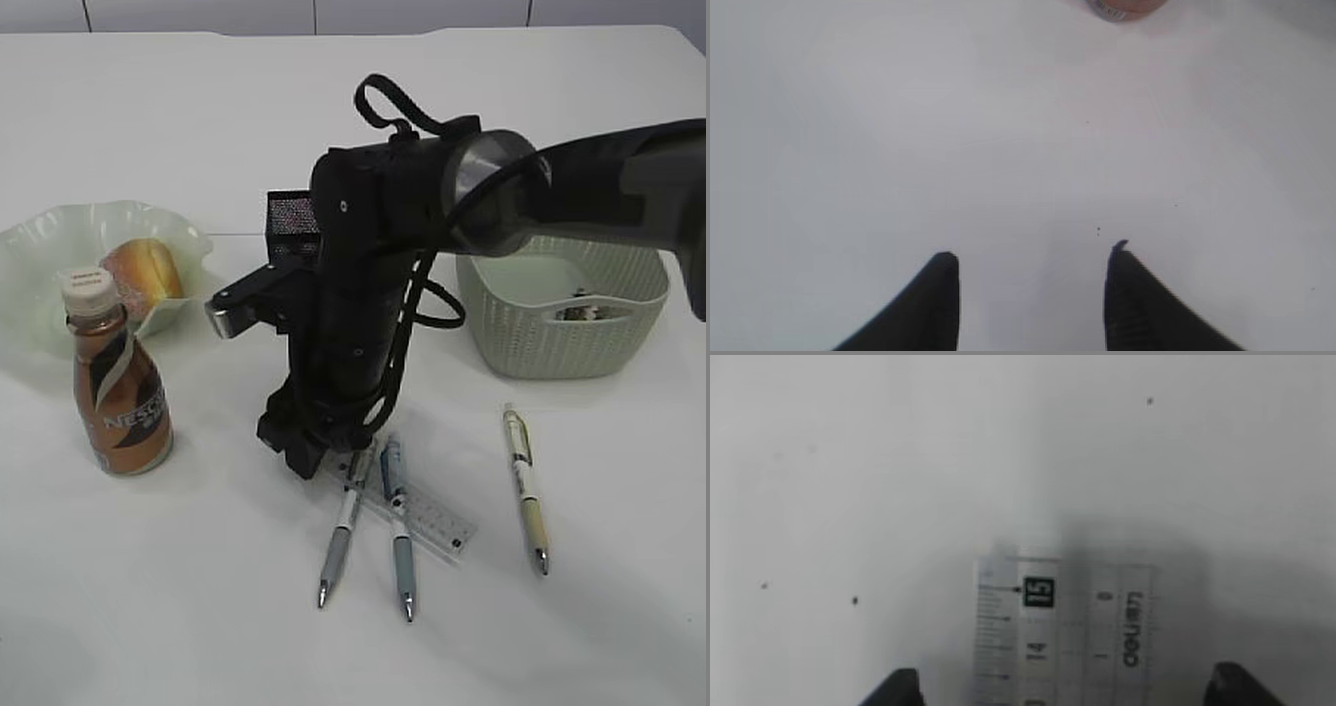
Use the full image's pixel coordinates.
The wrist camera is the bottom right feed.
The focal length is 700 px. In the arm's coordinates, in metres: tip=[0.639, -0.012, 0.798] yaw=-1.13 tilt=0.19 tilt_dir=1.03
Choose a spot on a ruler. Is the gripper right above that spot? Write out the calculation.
Ruler: pixel (1064, 695)
Spot straight below the gripper: (1060, 679)
Offset right in the image ≈ 0.001 m
Offset up in the image ≈ -0.003 m
Image right, in the arm's axes = (cos(yaw), sin(yaw)) = (cos(-1.13), sin(-1.13)) = (0.427, -0.904)
Image up, in the arm's axes = (-sin(yaw), cos(yaw)) = (0.904, 0.427)
Move = offset right × image right + offset up × image up = 0.001 × (0.427, -0.904) + (-0.003) × (0.904, 0.427) = (-0.002, -0.002) m
Goal = tip + move = (0.639, -0.012) + (-0.002, -0.002) = (0.637, -0.014) m
Distance to move = √((-0.002)² + (-0.002)²) = 0.003 m
Lined up (within 0.02 m)? 0.003 < 0.02, so yes
